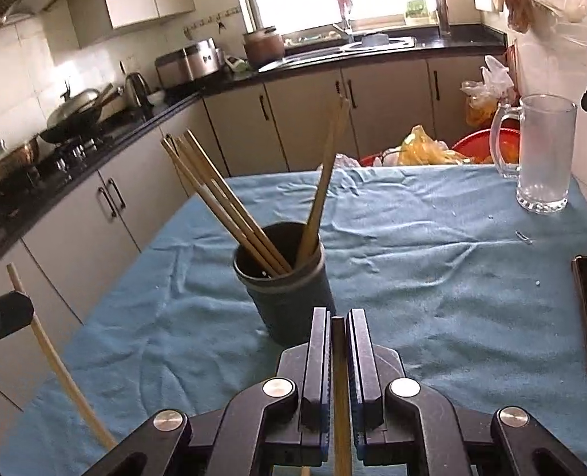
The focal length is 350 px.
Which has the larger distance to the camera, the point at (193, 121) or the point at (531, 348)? The point at (193, 121).
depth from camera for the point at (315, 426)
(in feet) Approx. 0.2 ft.
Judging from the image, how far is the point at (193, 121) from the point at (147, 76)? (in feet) Approx. 2.4 ft.
